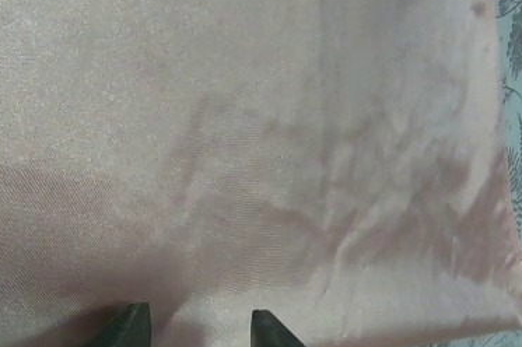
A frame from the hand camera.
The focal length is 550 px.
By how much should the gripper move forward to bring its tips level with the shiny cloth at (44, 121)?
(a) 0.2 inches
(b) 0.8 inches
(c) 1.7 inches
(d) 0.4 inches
(b)

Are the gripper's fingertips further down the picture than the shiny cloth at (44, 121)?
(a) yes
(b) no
(a)

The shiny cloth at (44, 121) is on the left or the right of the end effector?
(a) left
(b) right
(a)

